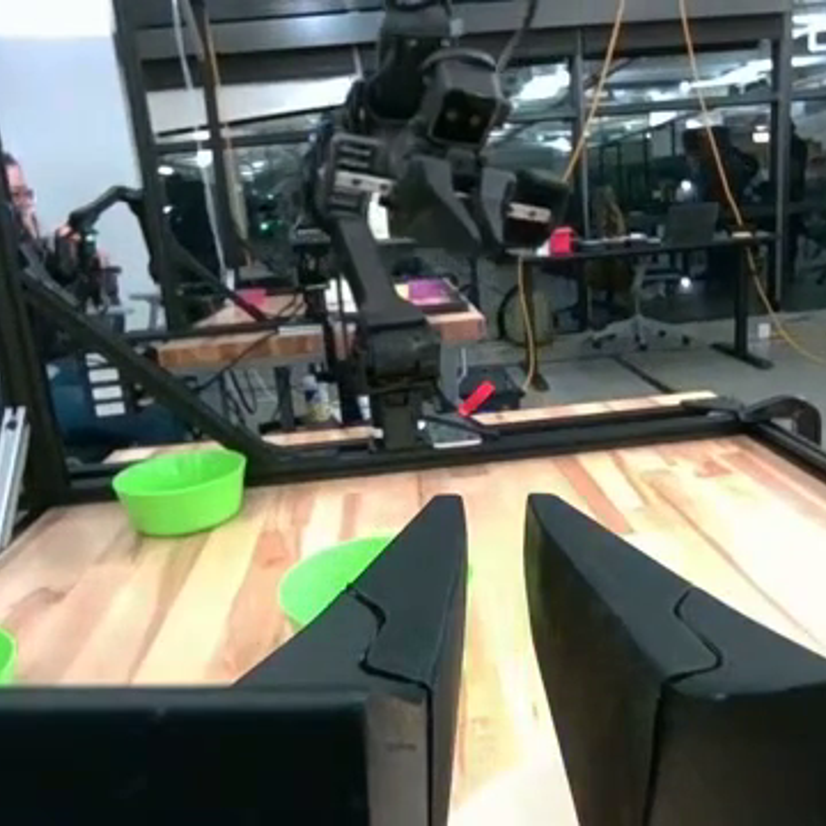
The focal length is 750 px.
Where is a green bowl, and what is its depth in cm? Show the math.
Position in the image: (203, 489)
Opposite edges: (121, 499), (242, 489)
Apparent size = sqrt((242 - 121)^2 + (499 - 489)^2) = 121 px
Actual size: about 10.3 cm
Depth = focal length * actual size / apparent size = 750 * 10.3 / 121 = 63.8 cm
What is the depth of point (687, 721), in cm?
5.5
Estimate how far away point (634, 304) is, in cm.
421.4
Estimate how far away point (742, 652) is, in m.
0.062
